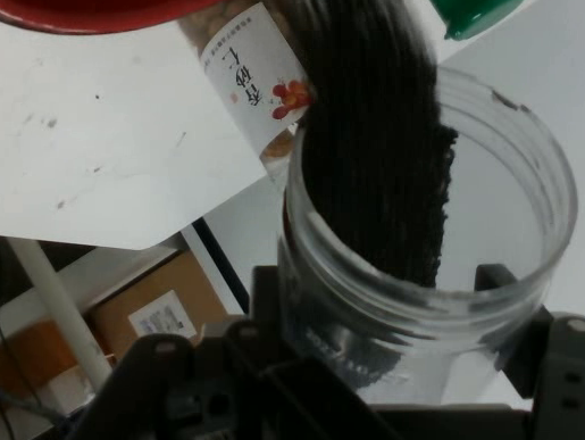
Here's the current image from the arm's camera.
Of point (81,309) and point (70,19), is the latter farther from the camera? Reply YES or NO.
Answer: NO
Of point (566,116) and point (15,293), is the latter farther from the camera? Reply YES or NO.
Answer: YES
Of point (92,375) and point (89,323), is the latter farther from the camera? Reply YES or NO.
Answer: YES
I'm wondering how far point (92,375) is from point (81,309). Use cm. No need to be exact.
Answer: 23 cm
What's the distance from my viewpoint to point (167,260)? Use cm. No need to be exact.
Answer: 128 cm
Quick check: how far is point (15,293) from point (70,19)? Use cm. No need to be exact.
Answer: 114 cm
